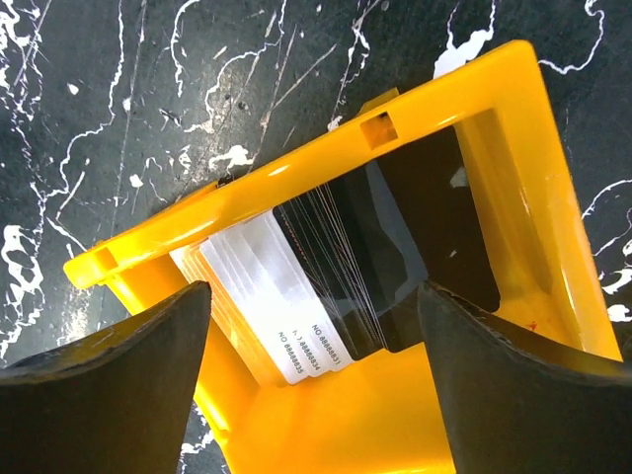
Along the camera's depth axis, how much farther is the spot at x=336, y=369 than the spot at x=275, y=45 in cm?
Answer: 4.3 centimeters
Could you estimate how far the spot at x=329, y=306 is from the camera in cm?
Answer: 18.6 centimeters
Which is nearest the camera out of the spot at x=540, y=353 and the spot at x=527, y=162?
Answer: The spot at x=540, y=353
Is the spot at x=610, y=53 in excess of 6 centimeters from the lens?
Answer: Yes
